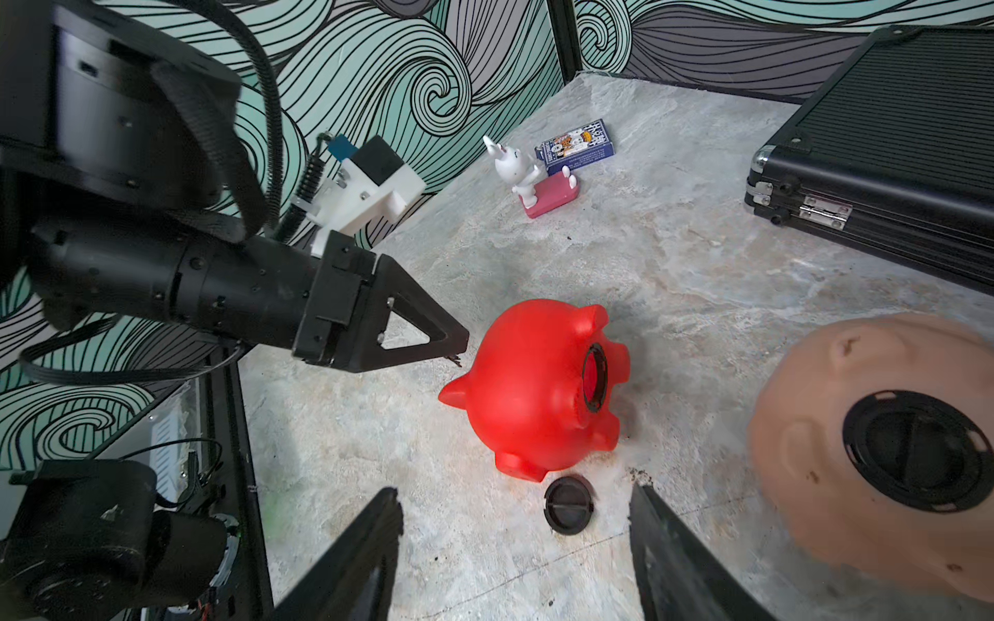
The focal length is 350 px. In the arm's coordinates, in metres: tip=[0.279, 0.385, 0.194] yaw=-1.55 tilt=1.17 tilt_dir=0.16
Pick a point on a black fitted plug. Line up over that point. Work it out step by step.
Black fitted plug: at (915, 448)
Where the gripper would land: (596, 570)
Gap right in the image ≈ 0.148 m
Gap up in the image ≈ 0.030 m
Image right, in the arm's axes = (cos(yaw), sin(yaw)) = (cos(-1.55), sin(-1.55)) = (0.021, -1.000)
Image up, in the arm's axes = (-sin(yaw), cos(yaw)) = (1.000, 0.021)
Move = gap right × image right + gap up × image up = 0.148 × (0.021, -1.000) + 0.030 × (1.000, 0.021) = (0.033, -0.147) m
New position = tip + move = (0.279, 0.385) + (0.033, -0.147) = (0.312, 0.238) m
Distance to move = √(0.033² + (-0.147)²) = 0.151 m
Lined up to begin with (within 0.02 m)? 0.151 ≥ 0.02, so no
